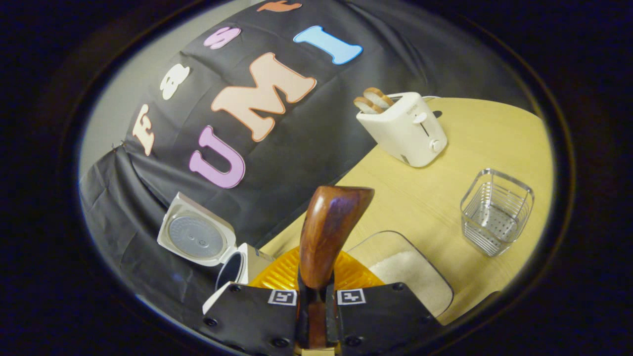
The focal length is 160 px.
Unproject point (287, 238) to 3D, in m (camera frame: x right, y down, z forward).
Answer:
(-0.109, 0.241, 0.568)

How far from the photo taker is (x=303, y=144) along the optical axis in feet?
2.024

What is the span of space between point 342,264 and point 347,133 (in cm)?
59.8

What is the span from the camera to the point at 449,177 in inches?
10.14

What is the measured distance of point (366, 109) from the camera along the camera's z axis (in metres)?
0.367

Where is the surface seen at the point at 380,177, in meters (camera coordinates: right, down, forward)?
(0.194, -0.018, 0.446)

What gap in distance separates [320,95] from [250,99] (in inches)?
11.07

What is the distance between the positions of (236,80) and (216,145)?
34.1cm

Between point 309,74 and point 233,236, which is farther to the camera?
point 309,74

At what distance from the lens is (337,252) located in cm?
7.6

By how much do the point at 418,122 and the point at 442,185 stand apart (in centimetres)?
16.1

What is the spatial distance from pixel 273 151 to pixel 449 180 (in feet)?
1.985

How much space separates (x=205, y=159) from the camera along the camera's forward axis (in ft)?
1.993

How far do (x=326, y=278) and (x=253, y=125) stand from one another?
2.100ft

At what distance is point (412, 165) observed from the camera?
1.136 ft

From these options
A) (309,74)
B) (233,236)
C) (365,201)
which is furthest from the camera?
(309,74)

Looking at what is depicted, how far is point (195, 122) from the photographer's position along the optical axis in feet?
1.727

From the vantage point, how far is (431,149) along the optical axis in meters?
0.277

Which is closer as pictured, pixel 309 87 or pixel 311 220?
pixel 311 220

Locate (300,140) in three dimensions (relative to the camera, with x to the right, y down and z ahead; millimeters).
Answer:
(-58, -194, 609)

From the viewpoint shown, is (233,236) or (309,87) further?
(309,87)

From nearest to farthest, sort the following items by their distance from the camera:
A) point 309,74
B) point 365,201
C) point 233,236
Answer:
point 365,201, point 233,236, point 309,74

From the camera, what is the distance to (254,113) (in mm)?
548
